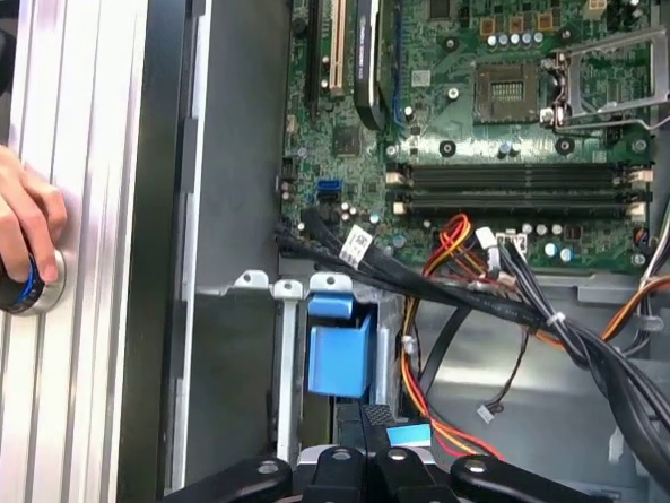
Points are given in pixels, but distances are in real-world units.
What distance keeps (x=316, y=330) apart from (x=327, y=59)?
0.22 m

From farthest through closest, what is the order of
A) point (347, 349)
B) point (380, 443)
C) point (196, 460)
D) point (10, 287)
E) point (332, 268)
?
point (10, 287) → point (332, 268) → point (196, 460) → point (347, 349) → point (380, 443)

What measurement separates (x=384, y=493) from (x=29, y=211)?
14.98 inches

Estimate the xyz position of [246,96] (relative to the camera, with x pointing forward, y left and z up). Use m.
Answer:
(0.266, 0.052, 0.092)

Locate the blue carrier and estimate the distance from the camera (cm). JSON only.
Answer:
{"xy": [338, 355], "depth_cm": 17.8}

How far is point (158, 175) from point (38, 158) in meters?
0.32

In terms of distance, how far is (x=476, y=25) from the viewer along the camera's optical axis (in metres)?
0.31

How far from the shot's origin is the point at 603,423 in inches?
11.54

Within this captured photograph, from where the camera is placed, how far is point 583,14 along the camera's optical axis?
11.46 inches

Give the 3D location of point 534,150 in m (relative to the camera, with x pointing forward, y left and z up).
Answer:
(0.297, -0.133, 0.067)

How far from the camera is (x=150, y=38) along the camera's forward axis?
0.616 ft

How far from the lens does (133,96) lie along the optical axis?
401 millimetres

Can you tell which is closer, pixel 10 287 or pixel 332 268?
pixel 332 268

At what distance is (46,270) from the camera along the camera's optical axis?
369 mm

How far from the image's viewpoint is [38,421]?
401 mm

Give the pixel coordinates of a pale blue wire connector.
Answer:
(409,434)

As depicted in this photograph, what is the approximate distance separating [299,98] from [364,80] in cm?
9.5

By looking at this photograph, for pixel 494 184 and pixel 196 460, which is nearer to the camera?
pixel 196 460

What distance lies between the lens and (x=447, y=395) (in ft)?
1.04
